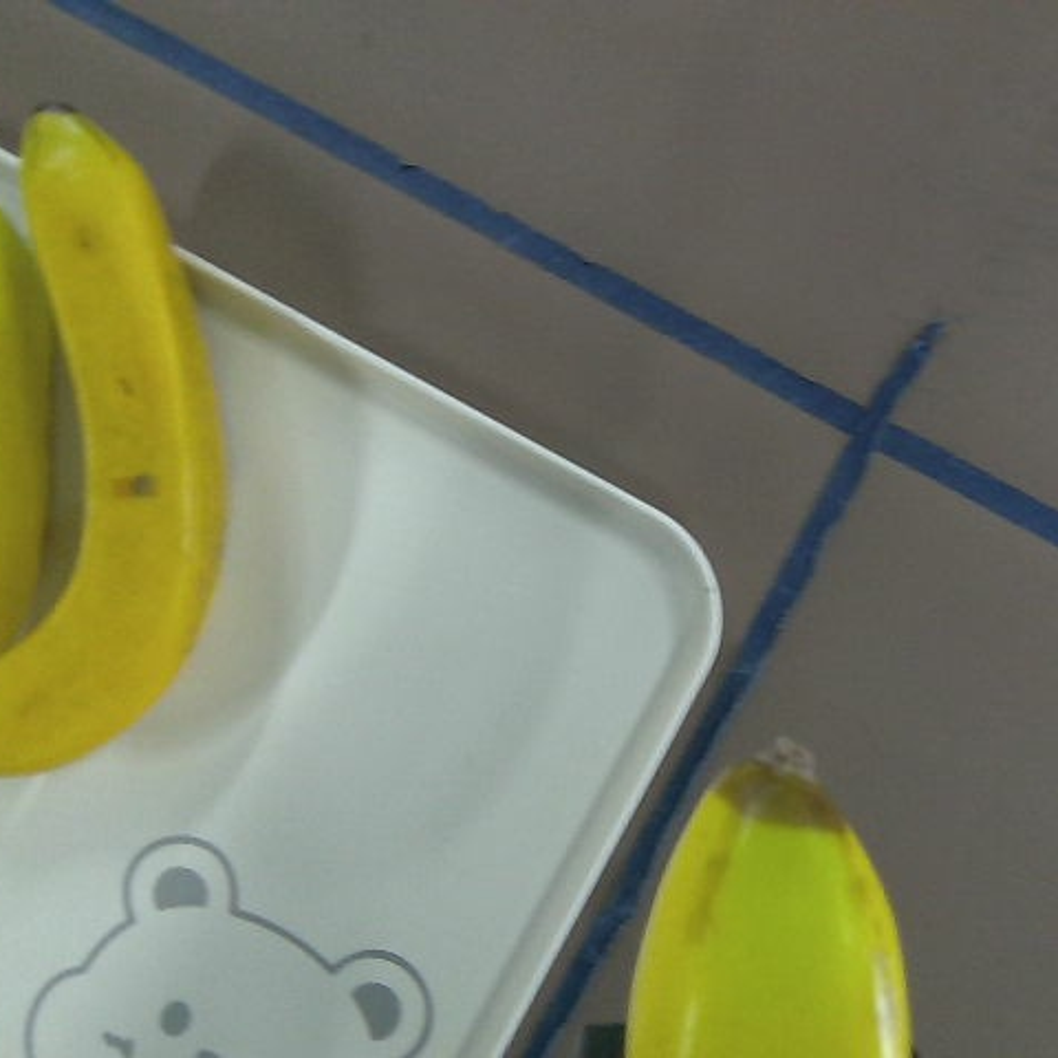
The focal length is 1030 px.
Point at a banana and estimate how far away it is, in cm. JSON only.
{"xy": [115, 638], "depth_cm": 28.1}
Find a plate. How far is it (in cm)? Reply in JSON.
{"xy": [336, 854], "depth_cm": 31.3}
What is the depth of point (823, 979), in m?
0.12
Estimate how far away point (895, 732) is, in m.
0.32
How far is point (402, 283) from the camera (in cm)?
32.5
